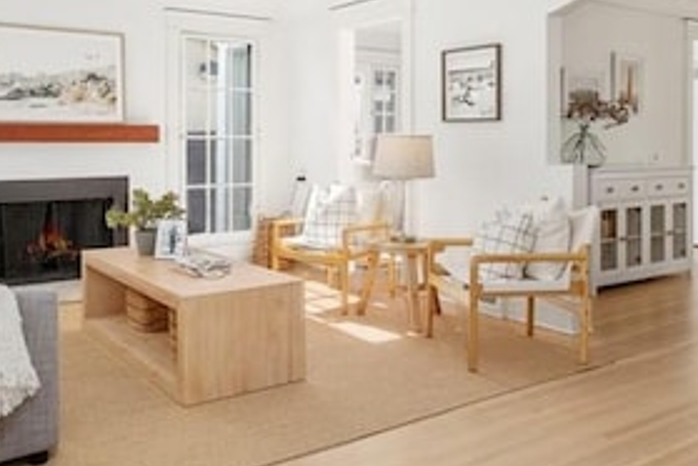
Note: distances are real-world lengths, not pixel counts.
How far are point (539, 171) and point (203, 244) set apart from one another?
300 centimetres

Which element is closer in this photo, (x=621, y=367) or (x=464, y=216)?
(x=621, y=367)

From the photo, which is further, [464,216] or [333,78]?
[333,78]

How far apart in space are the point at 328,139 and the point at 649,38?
9.44ft

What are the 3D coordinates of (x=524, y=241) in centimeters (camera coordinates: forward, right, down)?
(405, 94, 3)

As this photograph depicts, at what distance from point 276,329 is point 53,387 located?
108 cm

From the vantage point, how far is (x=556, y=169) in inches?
179

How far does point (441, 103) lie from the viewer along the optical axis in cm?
523

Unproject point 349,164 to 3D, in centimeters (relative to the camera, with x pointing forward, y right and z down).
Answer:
(619, -1, -61)

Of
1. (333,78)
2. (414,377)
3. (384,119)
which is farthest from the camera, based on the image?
(384,119)

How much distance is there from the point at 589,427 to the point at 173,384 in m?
1.75

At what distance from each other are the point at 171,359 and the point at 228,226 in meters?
2.96

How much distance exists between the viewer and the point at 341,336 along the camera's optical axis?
4.30 m

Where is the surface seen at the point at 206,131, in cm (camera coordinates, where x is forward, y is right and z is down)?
(625, -126, -90)

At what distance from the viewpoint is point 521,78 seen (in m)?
4.68

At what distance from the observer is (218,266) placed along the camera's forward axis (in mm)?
3699

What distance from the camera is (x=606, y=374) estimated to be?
372 centimetres

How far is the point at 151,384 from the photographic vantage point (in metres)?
3.45

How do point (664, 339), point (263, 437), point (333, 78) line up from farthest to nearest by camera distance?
point (333, 78) > point (664, 339) > point (263, 437)

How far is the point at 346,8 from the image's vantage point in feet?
19.4

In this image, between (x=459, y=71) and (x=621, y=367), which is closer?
(x=621, y=367)

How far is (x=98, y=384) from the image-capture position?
11.3 ft

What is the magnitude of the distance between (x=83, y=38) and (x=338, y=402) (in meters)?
3.71
